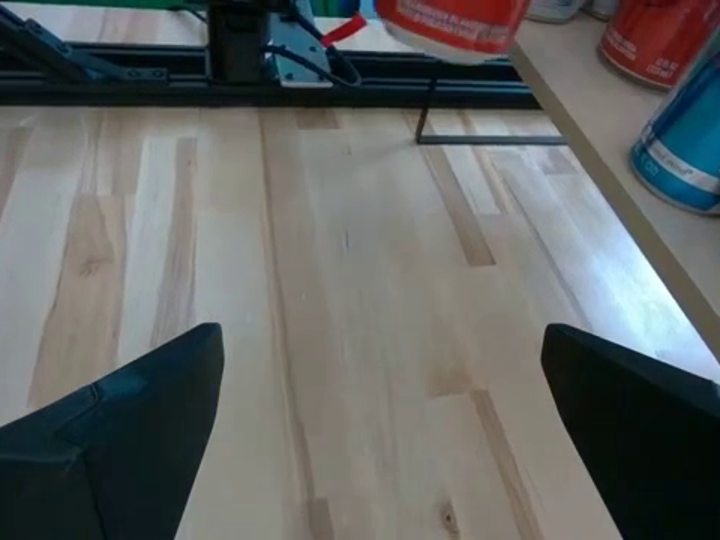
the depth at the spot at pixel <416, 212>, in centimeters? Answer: Maybe 39.6 centimeters.
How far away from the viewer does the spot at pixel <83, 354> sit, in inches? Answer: Depth: 11.0 inches.
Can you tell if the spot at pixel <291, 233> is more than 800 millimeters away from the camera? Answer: No
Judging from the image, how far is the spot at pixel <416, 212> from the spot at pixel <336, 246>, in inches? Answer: The distance is about 3.1 inches.
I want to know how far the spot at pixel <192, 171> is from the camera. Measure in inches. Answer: 15.2 inches from the camera.
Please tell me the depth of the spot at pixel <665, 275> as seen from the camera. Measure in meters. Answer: Around 0.195 meters.
